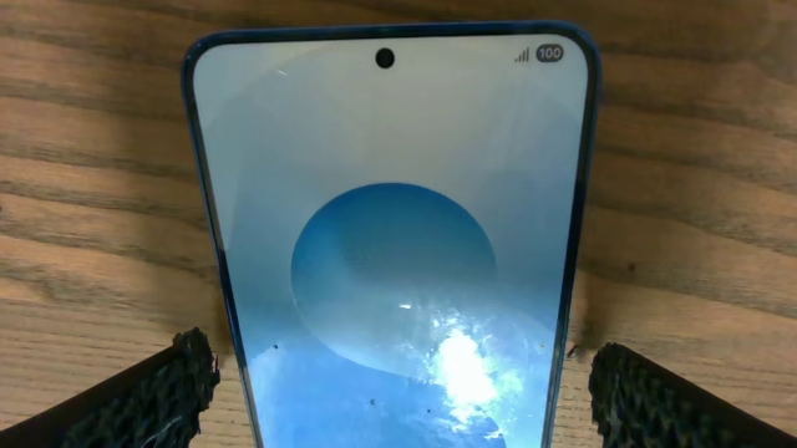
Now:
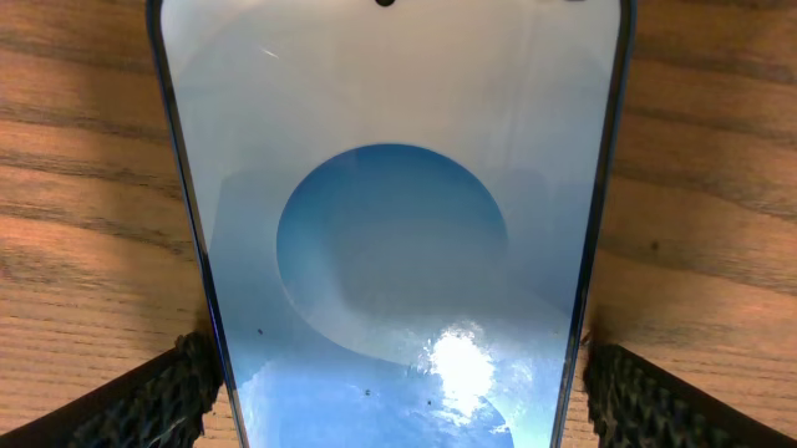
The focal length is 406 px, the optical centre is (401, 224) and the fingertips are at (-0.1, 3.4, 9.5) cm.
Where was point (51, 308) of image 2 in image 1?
[88, 325]
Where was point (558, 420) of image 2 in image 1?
[546, 427]
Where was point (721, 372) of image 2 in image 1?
[698, 381]
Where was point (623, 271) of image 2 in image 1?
[604, 290]
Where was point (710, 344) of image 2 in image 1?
[686, 355]
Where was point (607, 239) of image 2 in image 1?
[588, 262]
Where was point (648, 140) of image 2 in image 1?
[620, 174]
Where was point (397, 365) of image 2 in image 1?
[399, 376]
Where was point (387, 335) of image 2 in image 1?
[389, 349]
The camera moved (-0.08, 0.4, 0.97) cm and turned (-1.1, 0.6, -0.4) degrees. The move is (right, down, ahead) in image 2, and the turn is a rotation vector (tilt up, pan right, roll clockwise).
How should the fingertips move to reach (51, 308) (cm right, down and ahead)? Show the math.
Match in image 1: (88, 325)
Lens distortion: small
Without the rotation = (88, 325) rotated by (1.1, -0.6, 0.4) degrees = (82, 315)
Shift in x = 82 - 51 = 31 px
Pixels from centre = 82 - 401 = -319 px
Depth = (focal length * move right - pixels from centre * move ahead) / shift = (406 * (-0.08) - (-319) * 0.97) / 31 = (-32.48 - (-309.43)) / 31 = 276.95 / 31 = 8.9 cm
Right of the camera = (x - centre x) * depth / focal length = (51 - 401) * 8.9 / 406 = -7.7 cm
Down from the camera = (y - centre y) * depth / focal length = (308 - 224) * 8.9 / 406 = 1.8 cm
Offset = (right, down, depth) - fingertips = (-7.7, 1.8, 8.9) - (-0.1, 3.4, 9.5) = (-7.6, -1.6, -0.6) cm
Would the fingertips close on that exact spot? no
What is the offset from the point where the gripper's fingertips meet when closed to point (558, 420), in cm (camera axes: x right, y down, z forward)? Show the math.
Match in image 1: (546, 427)
Lens distortion: small
Without the rotation = (546, 427) rotated by (1.1, -0.6, 0.4) degrees = (539, 418)
Shift in x = 539 - 558 = -19 px
Pixels from centre = 539 - 401 = 138 px
Depth = (focal length * move right - pixels from centre * move ahead) / shift = (406 * (-0.08) - 138 * 0.97) / (-19) = (-32.48 - 133.86) / (-19) = -166.34 / (-19) = 8.8 cm
Right of the camera = (x - centre x) * depth / focal length = (558 - 401) * 8.8 / 406 = 3.4 cm
Down from the camera = (y - centre y) * depth / focal length = (420 - 224) * 8.8 / 406 = 4.2 cm
Offset = (right, down, depth) - fingertips = (3.4, 4.2, 8.8) - (-0.1, 3.4, 9.5) = (3.5, 0.8, -0.7) cm
Would the fingertips close on that exact spot? maybe
